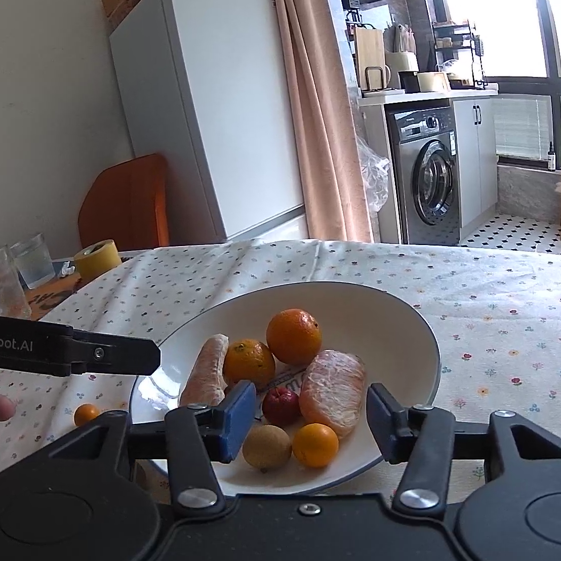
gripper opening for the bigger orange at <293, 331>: 4.0 centimeters
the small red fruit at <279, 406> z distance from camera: 22.9 centimeters
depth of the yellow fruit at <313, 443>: 19.3 centimeters
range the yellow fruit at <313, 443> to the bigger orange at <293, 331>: 9.3 centimeters
